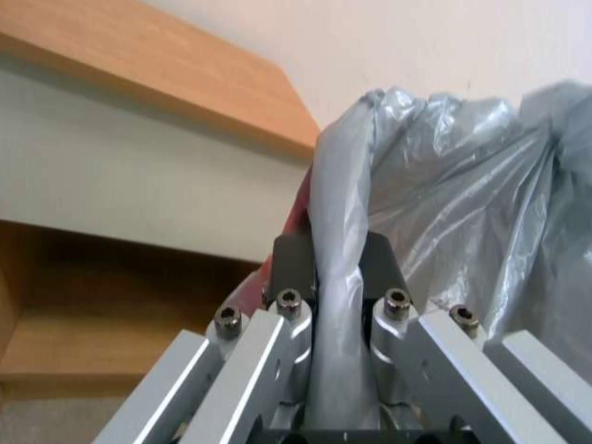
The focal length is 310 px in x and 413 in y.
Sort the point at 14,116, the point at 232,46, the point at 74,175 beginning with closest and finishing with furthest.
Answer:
the point at 14,116
the point at 74,175
the point at 232,46

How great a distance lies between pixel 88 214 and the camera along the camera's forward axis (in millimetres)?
363

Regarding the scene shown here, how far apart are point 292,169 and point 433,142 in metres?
0.28

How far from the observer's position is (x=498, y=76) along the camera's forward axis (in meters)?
0.89

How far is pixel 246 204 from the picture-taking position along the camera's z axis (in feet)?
1.36

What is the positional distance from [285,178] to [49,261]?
48.6 cm

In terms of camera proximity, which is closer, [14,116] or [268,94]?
[14,116]

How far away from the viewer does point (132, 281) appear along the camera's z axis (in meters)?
0.62

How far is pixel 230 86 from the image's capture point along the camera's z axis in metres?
0.43

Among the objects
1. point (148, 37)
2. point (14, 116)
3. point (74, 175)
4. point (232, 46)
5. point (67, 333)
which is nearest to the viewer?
point (14, 116)

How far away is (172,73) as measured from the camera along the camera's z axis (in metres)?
0.36

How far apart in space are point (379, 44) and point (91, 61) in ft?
2.10

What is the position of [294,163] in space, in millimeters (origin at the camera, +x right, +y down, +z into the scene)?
(-2, -58, 403)

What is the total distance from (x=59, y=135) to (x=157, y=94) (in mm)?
109

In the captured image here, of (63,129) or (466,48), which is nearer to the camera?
(63,129)

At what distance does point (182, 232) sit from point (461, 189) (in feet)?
1.14

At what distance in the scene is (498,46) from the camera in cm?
84.8

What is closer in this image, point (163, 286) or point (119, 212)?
point (119, 212)

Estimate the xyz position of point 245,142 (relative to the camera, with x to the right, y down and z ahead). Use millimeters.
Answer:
(-61, -72, 371)

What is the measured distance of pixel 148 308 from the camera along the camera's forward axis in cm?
59.5

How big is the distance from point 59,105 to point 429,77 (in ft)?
2.70

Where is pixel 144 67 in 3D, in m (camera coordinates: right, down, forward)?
(-0.169, -0.129, 0.340)

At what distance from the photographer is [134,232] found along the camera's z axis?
389 mm
